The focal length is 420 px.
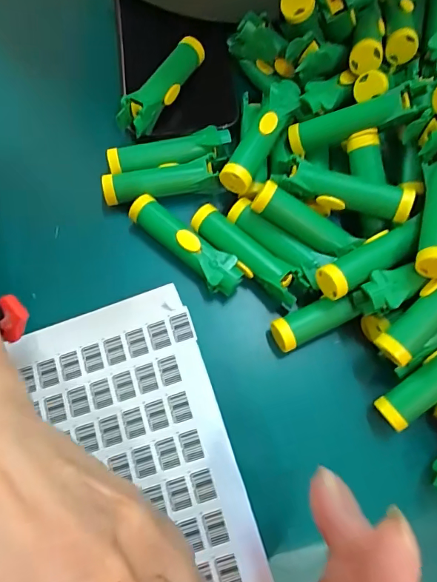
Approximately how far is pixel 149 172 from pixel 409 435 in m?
0.221

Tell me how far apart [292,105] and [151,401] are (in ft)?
0.656

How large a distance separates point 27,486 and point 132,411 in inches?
3.57

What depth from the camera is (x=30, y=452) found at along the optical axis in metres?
0.142

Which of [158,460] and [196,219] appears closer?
[158,460]

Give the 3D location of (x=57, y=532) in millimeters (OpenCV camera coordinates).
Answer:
(-49, 73, 126)

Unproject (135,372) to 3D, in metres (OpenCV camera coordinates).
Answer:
(-0.045, 0.045, 0.227)

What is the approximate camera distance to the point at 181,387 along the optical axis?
8.75 inches

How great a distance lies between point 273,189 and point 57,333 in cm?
14.9

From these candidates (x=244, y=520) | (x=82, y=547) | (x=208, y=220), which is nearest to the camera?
(x=82, y=547)

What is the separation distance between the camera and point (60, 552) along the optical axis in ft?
0.402

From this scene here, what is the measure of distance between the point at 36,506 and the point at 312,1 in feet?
0.938

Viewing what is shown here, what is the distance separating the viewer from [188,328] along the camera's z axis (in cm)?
22.9

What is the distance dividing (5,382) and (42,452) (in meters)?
0.030

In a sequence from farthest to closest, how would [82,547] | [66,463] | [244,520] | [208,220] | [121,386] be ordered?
[208,220] → [121,386] → [244,520] → [66,463] → [82,547]

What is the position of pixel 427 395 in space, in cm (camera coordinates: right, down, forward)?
(11.1, 5.6, 22.1)

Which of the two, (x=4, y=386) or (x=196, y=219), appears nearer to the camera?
(x=4, y=386)

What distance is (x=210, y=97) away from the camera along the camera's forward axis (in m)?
0.324

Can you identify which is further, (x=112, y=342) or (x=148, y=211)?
(x=148, y=211)

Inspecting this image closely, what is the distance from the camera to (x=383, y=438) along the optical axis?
9.34 inches

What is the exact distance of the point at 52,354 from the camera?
23.4 cm

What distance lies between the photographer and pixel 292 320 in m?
0.239

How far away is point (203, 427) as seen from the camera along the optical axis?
216 millimetres
